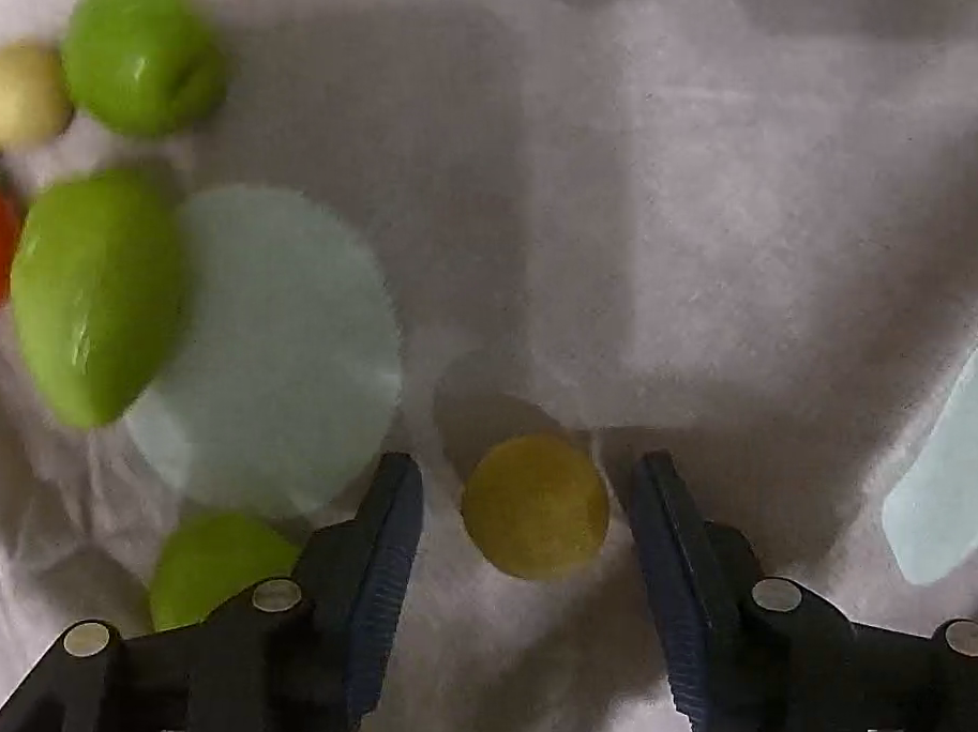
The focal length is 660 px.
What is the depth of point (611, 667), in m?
0.119
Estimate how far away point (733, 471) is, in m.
0.124
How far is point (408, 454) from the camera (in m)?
0.127
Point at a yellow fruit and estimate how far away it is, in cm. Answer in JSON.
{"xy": [535, 507], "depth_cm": 10.3}
